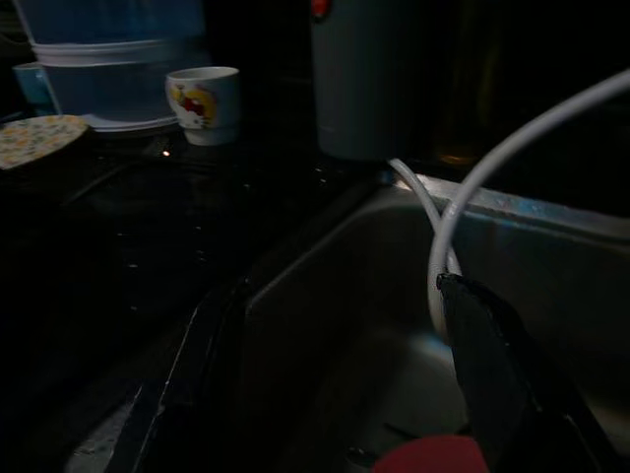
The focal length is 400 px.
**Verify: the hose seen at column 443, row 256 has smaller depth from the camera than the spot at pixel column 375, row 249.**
yep

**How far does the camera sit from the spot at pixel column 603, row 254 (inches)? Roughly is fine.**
about 14 in

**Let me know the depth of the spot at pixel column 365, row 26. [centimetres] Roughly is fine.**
about 36 cm

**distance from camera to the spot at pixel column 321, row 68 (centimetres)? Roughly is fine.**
about 41 cm

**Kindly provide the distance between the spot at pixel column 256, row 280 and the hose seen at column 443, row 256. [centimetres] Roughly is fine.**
about 14 cm

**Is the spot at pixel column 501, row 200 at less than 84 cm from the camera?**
yep

